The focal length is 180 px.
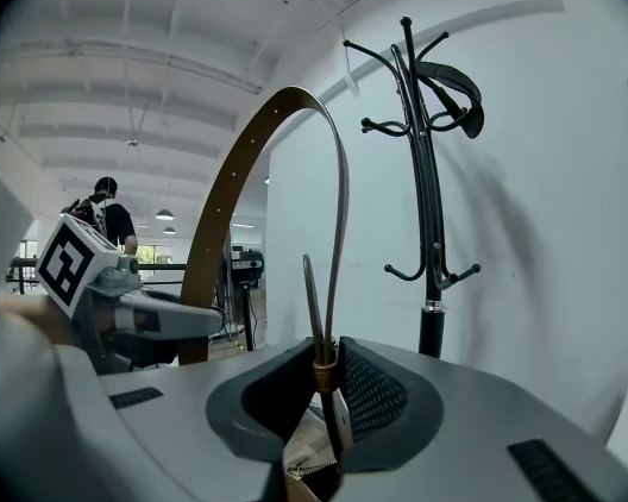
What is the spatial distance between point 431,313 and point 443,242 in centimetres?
14.5

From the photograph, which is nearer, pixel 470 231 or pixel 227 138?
pixel 470 231

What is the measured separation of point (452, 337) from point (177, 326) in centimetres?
70.0

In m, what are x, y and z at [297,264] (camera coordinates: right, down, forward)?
(-0.105, 0.089, 1.166)

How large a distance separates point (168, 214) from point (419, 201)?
6180 mm

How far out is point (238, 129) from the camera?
2.809m

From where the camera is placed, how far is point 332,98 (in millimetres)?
988

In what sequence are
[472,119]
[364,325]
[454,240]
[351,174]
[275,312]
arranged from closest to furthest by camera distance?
[472,119] < [454,240] < [364,325] < [351,174] < [275,312]

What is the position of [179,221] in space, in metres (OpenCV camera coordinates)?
(-4.012, -0.849, 4.666)

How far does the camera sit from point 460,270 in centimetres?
46.9

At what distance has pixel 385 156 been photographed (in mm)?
697

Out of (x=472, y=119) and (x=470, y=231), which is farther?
(x=470, y=231)

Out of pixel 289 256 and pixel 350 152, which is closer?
pixel 350 152

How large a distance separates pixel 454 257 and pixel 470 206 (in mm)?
176

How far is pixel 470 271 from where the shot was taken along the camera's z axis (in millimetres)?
319

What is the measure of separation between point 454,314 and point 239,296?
1.040m

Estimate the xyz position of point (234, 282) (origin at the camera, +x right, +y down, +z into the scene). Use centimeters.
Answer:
(-43.5, 17.3, 94.5)

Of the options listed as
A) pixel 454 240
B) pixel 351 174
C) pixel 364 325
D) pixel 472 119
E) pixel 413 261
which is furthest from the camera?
pixel 351 174

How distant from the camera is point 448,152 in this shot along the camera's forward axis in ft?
1.616

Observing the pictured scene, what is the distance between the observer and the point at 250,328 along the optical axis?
1.022 metres

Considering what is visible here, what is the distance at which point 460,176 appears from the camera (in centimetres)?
46.7

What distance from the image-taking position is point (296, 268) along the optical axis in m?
1.178

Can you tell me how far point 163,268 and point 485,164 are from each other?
2.887m
